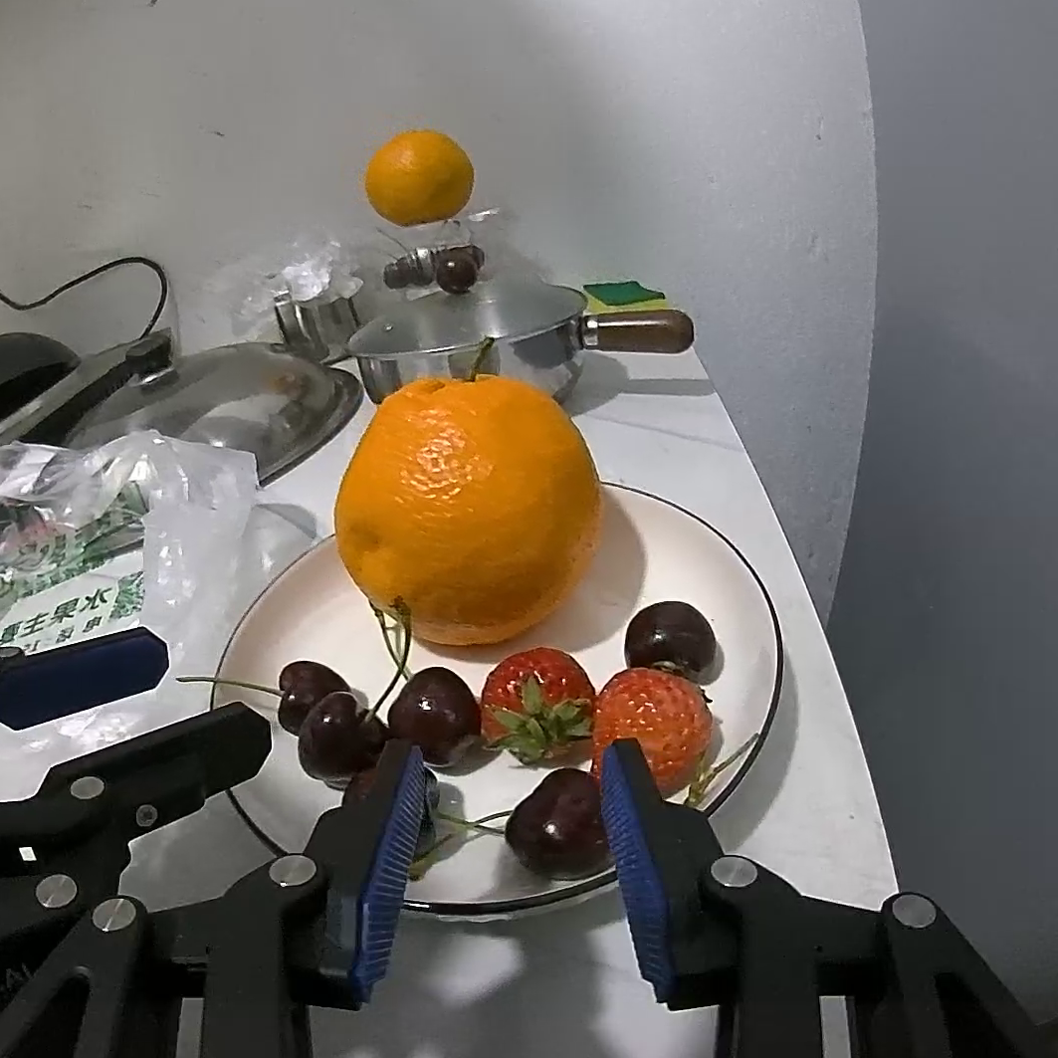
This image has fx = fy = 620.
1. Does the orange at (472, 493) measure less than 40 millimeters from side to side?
No
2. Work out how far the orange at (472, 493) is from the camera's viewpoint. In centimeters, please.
Maybe 17.3 centimeters.
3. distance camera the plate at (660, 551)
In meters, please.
Depth: 0.232 meters.
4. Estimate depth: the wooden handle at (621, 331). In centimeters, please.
About 36.1 centimeters from the camera.
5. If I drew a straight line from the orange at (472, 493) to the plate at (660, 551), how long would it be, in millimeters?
Just about 91 millimeters.
